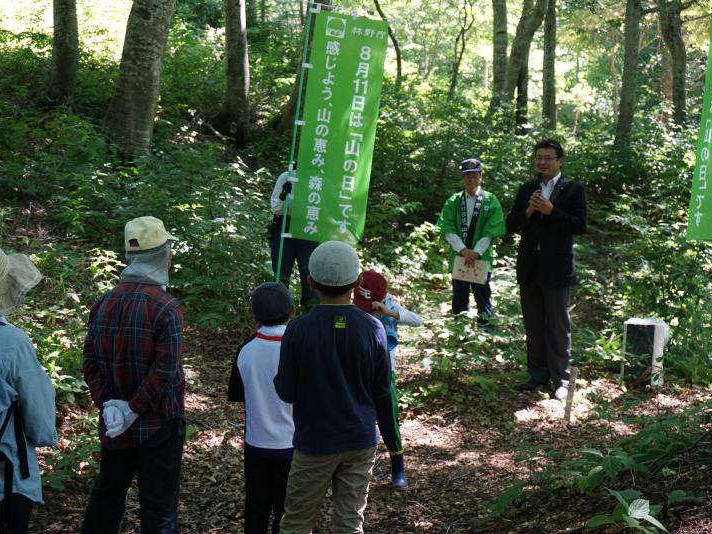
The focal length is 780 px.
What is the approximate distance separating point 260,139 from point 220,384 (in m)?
8.93

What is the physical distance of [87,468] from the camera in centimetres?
516

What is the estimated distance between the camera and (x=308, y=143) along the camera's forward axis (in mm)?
6590

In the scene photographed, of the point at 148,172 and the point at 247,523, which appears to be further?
the point at 148,172

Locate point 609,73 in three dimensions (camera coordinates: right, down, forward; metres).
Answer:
(13.10, -10.00, 40.49)

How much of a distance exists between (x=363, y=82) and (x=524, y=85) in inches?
540

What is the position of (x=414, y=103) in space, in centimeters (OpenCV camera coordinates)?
(119, -334, 1597)

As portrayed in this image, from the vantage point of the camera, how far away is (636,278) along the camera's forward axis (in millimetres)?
9186

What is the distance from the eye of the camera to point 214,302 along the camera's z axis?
8416 millimetres

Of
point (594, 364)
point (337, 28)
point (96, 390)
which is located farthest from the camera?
point (594, 364)

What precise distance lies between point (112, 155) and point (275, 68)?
718 cm

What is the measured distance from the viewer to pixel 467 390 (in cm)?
724

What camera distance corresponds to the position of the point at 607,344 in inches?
323

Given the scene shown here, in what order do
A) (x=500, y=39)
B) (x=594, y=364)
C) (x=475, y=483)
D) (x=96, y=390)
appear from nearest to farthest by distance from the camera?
(x=96, y=390) < (x=475, y=483) < (x=594, y=364) < (x=500, y=39)

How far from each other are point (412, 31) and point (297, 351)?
4247 cm

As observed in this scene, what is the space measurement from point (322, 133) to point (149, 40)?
579cm

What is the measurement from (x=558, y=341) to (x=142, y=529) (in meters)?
4.46

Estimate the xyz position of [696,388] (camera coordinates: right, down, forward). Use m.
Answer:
(3.27, 1.17, 7.55)

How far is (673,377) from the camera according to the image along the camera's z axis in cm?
781

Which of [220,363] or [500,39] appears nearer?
[220,363]

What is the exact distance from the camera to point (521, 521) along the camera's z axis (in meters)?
4.40

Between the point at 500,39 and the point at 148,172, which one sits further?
the point at 500,39

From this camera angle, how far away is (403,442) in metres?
6.30
